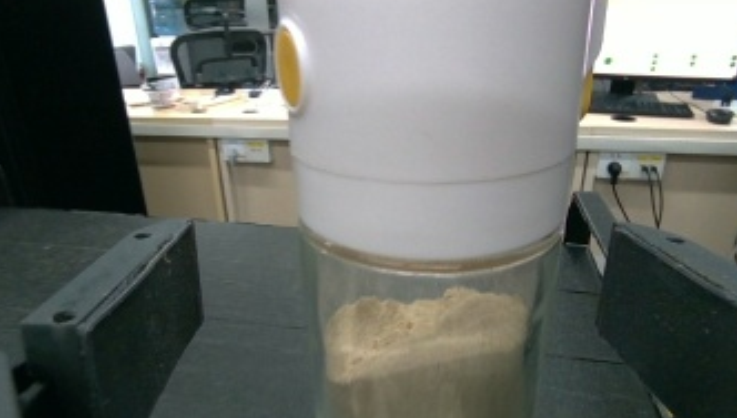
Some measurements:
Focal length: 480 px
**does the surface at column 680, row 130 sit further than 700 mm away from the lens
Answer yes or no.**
yes

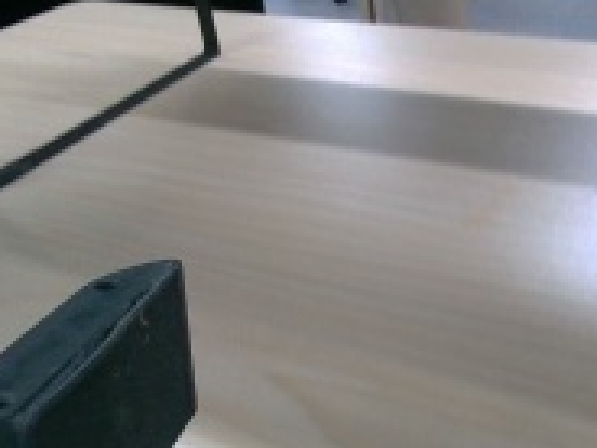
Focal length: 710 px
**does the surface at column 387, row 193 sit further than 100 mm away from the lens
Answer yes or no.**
yes

